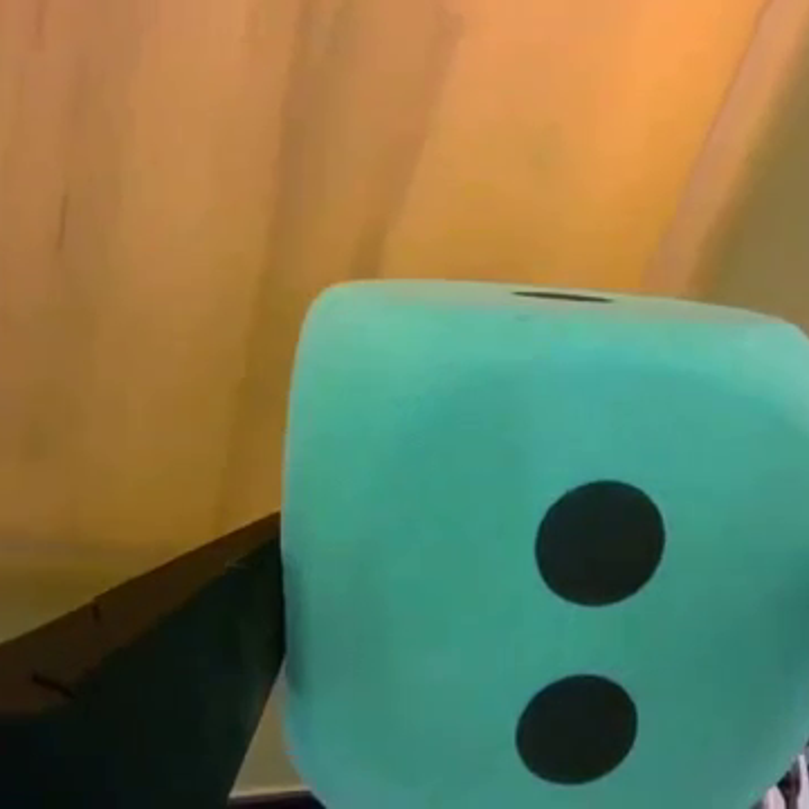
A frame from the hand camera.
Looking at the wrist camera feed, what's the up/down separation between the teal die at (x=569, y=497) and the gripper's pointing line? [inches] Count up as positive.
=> 0.6
